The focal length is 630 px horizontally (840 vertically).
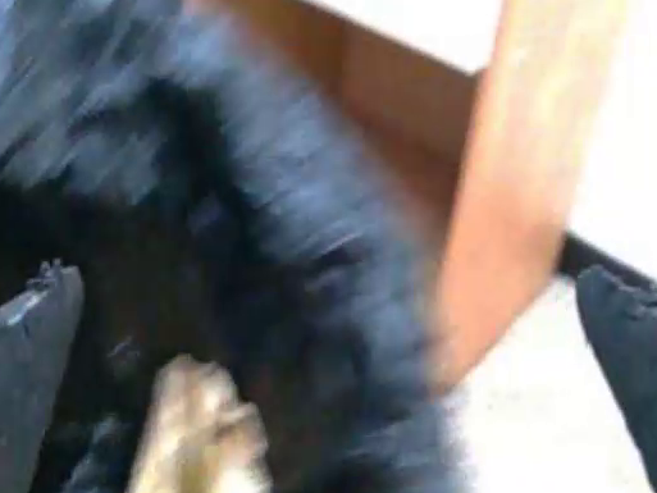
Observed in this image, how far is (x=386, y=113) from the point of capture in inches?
38.25

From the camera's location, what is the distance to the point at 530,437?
648 mm

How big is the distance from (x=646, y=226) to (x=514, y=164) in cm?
28.8

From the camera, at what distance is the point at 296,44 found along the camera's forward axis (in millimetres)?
880

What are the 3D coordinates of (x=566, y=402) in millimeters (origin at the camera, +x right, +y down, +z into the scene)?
(259, 129, 693)

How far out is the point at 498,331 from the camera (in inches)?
28.92

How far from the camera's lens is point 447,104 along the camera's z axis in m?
0.894

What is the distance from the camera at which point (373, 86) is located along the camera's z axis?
3.197 feet

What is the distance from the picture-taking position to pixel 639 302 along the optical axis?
0.108 metres

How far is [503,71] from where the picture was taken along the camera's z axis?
518mm

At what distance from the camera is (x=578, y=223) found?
843 millimetres

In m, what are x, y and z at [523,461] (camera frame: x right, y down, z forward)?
(0.192, 0.161, 0.624)

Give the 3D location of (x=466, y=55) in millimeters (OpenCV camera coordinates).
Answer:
(111, -115, 522)

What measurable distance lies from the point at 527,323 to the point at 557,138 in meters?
0.191
